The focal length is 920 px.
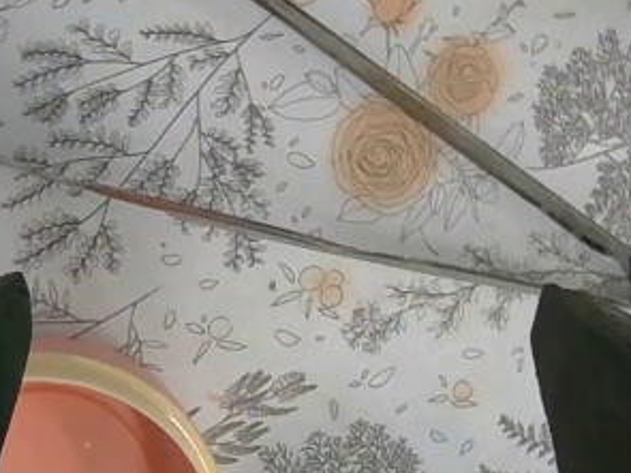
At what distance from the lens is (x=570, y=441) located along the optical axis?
0.134m

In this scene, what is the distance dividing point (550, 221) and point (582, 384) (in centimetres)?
23.1

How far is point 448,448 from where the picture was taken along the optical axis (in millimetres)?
348

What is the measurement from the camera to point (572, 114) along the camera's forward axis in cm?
35.0

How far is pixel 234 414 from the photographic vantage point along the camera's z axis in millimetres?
327

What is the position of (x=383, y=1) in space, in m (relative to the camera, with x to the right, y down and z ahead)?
(0.024, -0.085, 0.328)

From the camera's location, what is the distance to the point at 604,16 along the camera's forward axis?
35.0 centimetres

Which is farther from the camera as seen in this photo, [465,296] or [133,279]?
[465,296]

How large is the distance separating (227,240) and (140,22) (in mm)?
81

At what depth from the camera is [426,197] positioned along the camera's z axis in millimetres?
338

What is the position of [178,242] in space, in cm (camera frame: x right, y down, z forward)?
(-4.8, 0.2, 31.8)

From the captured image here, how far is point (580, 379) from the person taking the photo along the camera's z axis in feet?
0.423

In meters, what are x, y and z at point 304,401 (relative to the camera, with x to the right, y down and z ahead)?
(-0.004, 0.059, 0.333)

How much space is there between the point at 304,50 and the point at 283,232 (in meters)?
0.065

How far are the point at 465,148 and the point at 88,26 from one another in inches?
5.48

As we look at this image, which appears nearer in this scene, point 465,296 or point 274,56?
point 274,56

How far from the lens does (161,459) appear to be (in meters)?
0.310

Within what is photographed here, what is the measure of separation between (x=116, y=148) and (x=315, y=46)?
0.076 meters

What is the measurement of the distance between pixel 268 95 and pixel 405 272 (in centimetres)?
8.1

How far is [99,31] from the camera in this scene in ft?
1.001
